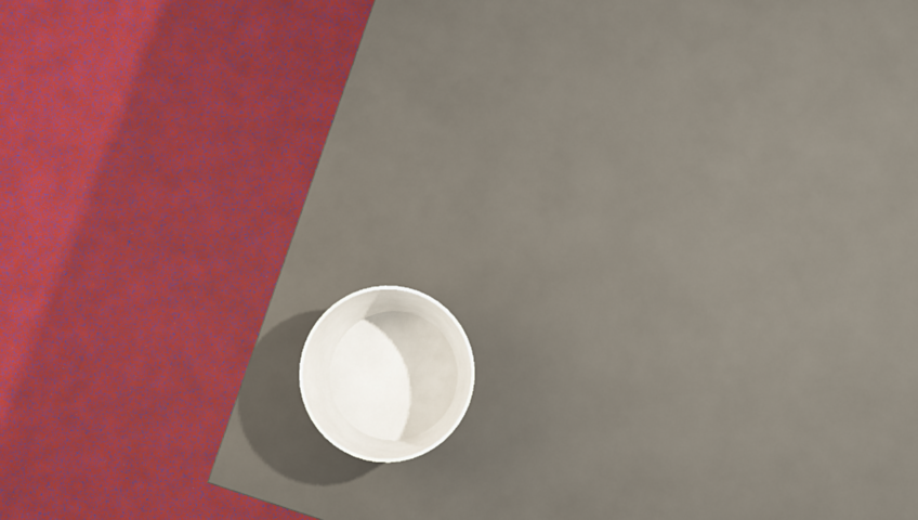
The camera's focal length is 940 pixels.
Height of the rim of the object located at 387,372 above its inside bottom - 108 mm
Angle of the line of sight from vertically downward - 8 deg
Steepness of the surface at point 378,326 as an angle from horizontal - 0 deg
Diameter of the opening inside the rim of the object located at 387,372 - 186 mm
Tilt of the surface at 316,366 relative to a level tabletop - 82 deg
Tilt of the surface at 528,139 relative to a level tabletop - 0 deg
